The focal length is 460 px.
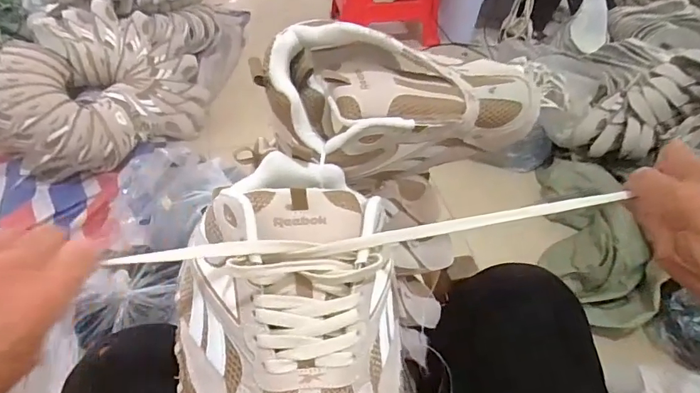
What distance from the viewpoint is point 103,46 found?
4.268 ft

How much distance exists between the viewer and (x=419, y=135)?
1.184 feet

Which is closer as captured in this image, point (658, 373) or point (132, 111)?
point (658, 373)

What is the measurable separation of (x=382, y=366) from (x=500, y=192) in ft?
3.63

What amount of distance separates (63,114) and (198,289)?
1.11 m

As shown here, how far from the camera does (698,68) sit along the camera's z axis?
1195 mm

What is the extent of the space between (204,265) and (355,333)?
0.352ft

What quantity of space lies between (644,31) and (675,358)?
4.089 ft

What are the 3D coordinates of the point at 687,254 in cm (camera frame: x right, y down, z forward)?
(20.0, 3.4, 27.3)

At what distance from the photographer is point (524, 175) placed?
4.384ft

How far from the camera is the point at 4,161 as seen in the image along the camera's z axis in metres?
1.33

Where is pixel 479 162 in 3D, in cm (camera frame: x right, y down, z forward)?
(36.7, -9.8, 130.2)

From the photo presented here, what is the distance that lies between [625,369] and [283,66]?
74.9cm

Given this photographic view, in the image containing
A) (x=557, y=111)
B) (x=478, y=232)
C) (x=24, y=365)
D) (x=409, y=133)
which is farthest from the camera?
(x=557, y=111)

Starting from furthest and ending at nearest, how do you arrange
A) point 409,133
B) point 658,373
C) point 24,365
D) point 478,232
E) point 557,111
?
point 557,111
point 478,232
point 658,373
point 409,133
point 24,365

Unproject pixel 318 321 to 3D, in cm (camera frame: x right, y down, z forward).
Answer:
(-1.9, 7.7, 28.5)

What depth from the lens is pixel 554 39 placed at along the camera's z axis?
1738mm

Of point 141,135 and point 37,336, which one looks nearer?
point 37,336

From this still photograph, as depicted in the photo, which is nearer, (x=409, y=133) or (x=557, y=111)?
(x=409, y=133)

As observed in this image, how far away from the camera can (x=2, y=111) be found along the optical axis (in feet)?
3.77

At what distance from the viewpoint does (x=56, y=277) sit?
212 mm

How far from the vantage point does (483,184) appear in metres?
1.31

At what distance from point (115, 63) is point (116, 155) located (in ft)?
0.93
